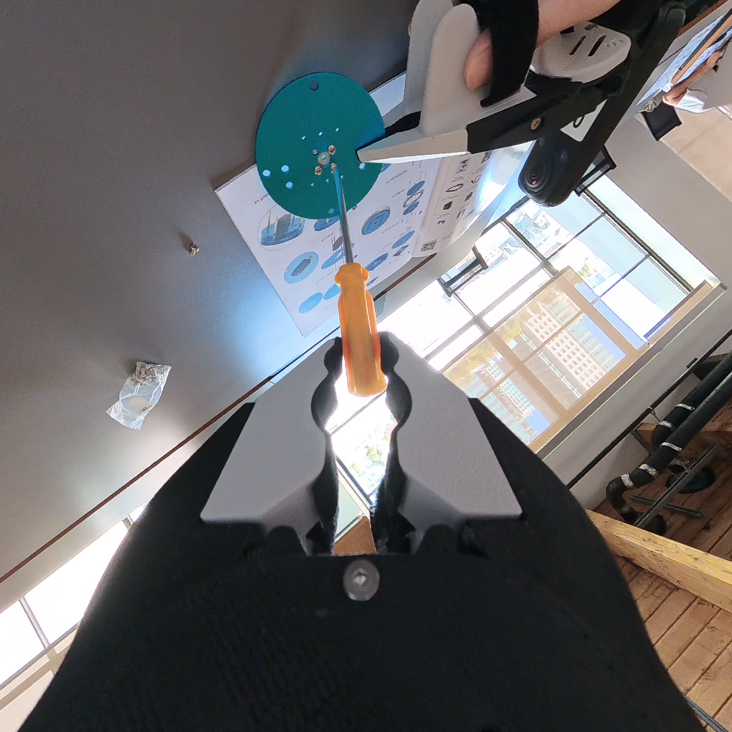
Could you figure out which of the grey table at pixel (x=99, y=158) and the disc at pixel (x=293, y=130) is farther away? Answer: The disc.
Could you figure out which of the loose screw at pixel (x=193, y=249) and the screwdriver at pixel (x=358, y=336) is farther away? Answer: The loose screw.
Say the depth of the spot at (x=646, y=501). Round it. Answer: 268 cm.
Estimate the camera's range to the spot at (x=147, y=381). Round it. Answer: 26 cm.
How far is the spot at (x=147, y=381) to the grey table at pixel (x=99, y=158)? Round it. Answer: 18 cm.
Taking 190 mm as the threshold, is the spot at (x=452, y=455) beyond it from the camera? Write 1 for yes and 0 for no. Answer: 0
